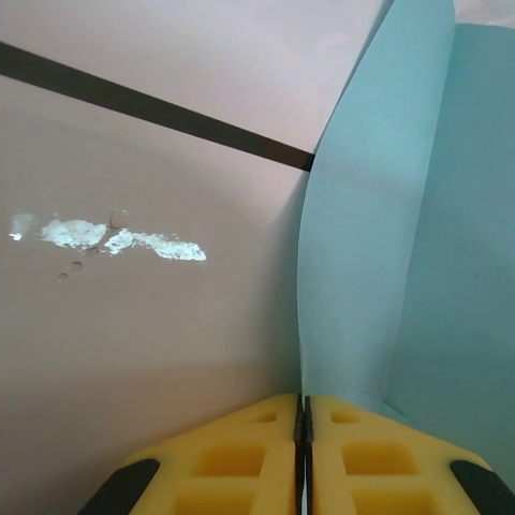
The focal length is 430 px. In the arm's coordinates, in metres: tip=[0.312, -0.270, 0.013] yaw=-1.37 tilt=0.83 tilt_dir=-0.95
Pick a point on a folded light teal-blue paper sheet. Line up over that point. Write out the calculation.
Folded light teal-blue paper sheet: at (494, 236)
Spot straight below the gripper: (290, 407)
Error right in the image ≈ 0.052 m
Error up in the image ≈ 0.037 m
Image right, in the arm's axes = (cos(yaw), sin(yaw)) = (cos(-1.37), sin(-1.37)) = (0.199, -0.980)
Image up, in the arm's axes = (-sin(yaw), cos(yaw)) = (0.980, 0.199)
Move = error right · image right + error up · image up = 0.052 · (0.199, -0.980) + 0.037 · (0.980, 0.199) = (0.047, -0.044) m
Goal = tip + move = (0.312, -0.270) + (0.047, -0.044) = (0.359, -0.314) m
Length of the move = √(0.047² + (-0.044)²) = 0.064 m
Lined up already (within 0.02 m)? 0.064 ≥ 0.02, so no
